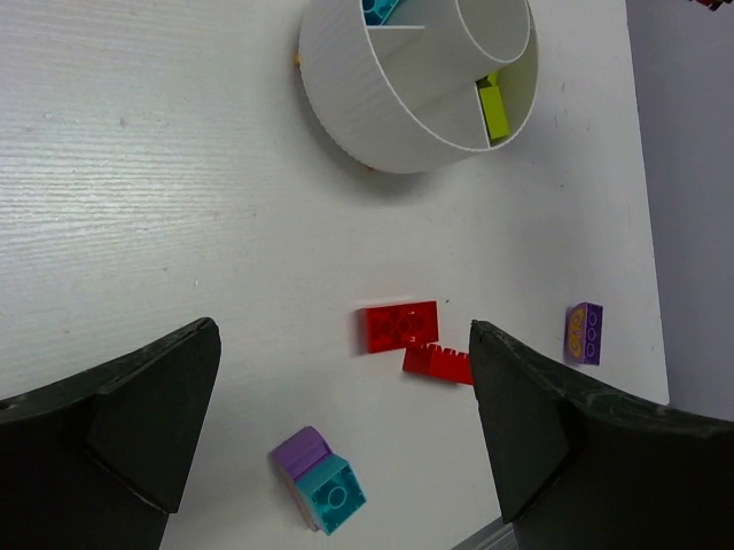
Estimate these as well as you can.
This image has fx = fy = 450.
Please, the length of the purple lego at (584,332) (inches)? Tell me briefly. -> I'd guess 2.5 inches.
Which one is farther, camera-wise: the joined purple-and-cyan lego at (319,479) or the purple lego at (584,332)? Tell me briefly. -> The purple lego, I'd say.
How wide does the purple lego at (584,332) measure (inches)? Tell me briefly. -> Best guess: 1.5 inches.
